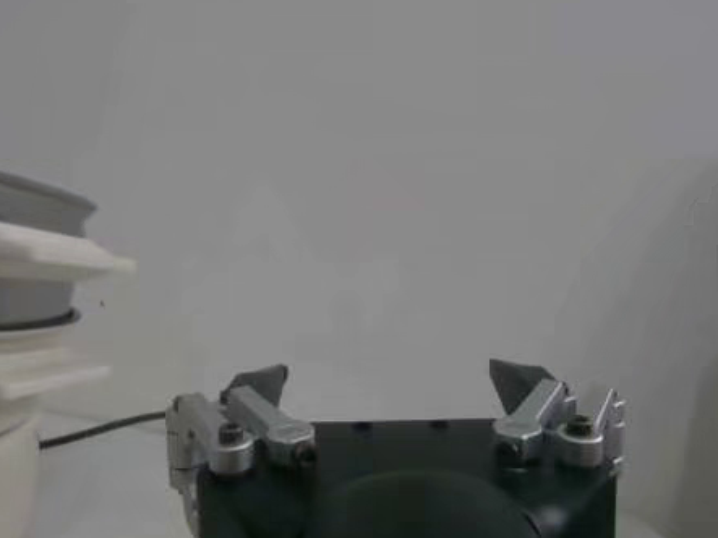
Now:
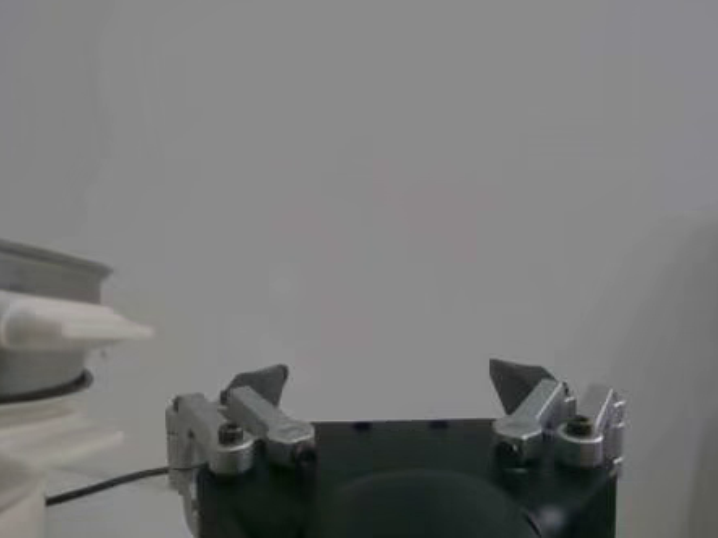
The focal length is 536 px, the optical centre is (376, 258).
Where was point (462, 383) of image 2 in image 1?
[462, 327]
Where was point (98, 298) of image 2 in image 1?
[81, 234]
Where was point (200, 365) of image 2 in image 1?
[198, 312]
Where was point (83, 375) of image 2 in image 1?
[70, 312]
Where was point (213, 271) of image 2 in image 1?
[208, 218]
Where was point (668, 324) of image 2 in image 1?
[672, 266]
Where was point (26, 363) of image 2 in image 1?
[4, 293]
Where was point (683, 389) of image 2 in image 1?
[685, 331]
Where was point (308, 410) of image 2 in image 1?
[308, 356]
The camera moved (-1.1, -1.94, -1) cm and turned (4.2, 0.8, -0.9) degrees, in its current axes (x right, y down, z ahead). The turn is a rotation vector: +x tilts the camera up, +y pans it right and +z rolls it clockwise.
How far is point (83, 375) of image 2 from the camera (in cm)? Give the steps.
Same point in image 1: (70, 312)
Lens distortion: small
Corrected for the turn = (70, 312) rotated by (-4.2, -0.8, 0.9) degrees = (56, 348)
Parallax in x = 56 - 83 = -27 px
Pixels from centre = 56 - 376 = -320 px
Depth = (focal length × move right - pixels from centre × move ahead) / parallax = (536 × (-1.1) - (-320) × (-1)) / (-27) = (-589.6 - 320) / (-27) = -909.6 / (-27) = 33.7 cm
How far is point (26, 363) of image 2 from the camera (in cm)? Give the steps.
Same point in image 1: (4, 293)
Lens distortion: small
Corrected for the turn = (4, 293) rotated by (-4.2, -0.8, 0.9) degrees = (-11, 327)
Parallax in x = -11 - 26 = -37 px
Pixels from centre = -11 - 376 = -387 px
Depth = (focal length × move right - pixels from centre × move ahead) / parallax = (536 × (-1.1) - (-387) × (-1)) / (-37) = (-589.6 - 387) / (-37) = -976.6 / (-37) = 26.4 cm
